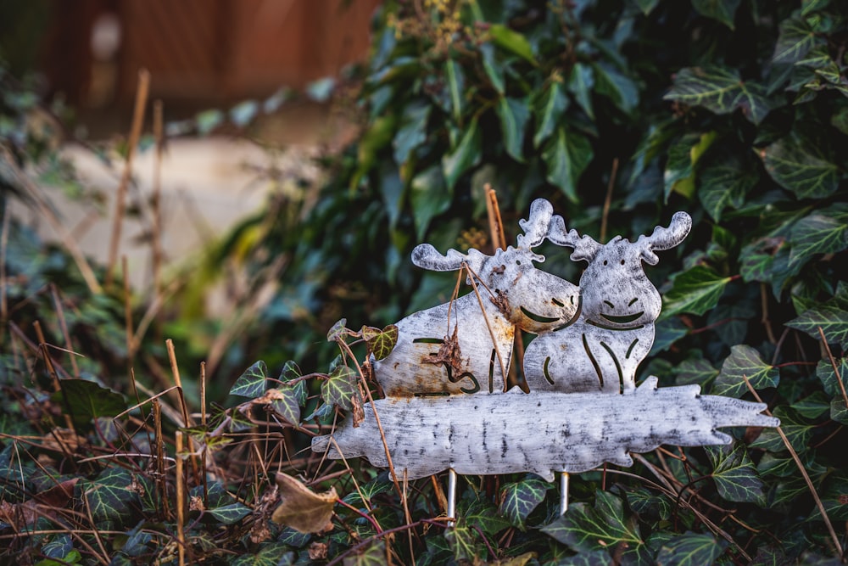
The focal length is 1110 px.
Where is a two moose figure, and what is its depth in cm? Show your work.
Position in the image: (541, 308)
Opposite edges: (376, 361), (686, 234)
Span in the image = sqrt((686 - 376)^2 + (361 - 234)^2) = 335 px
Physical span ≈ 24.2 cm
Distance from the camera = focal length * physical span / span in the image = 1110 * 24.2 / 335 = 80.2 cm
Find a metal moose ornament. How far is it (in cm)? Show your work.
Position in the image: (556, 366)
Opposite edges: (312, 444), (760, 403)
Span in the image = sqrt((760 - 312)^2 + (444 - 403)^2) = 450 px
Physical span ≈ 32.1 cm
Distance from the camera = focal length * physical span / span in the image = 1110 * 32.1 / 450 = 79.2 cm
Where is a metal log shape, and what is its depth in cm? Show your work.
Position in the image: (539, 431)
Opposite edges: (312, 445), (773, 417)
Span in the image = sqrt((773 - 312)^2 + (445 - 417)^2) = 462 px
Physical span ≈ 32.6 cm
Distance from the camera = focal length * physical span / span in the image = 1110 * 32.6 / 462 = 78.3 cm
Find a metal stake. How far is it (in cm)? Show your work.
Position in the image: (451, 495)
Opposite edges: (451, 526), (452, 467)
Span in the image = sqrt((452 - 451)^2 + (526 - 467)^2) = 59 px
Physical span ≈ 4.2 cm
Distance from the camera = focal length * physical span / span in the image = 1110 * 4.2 / 59 = 79.0 cm
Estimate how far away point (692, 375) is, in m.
0.922
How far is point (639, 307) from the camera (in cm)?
78.5
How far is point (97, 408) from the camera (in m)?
0.917
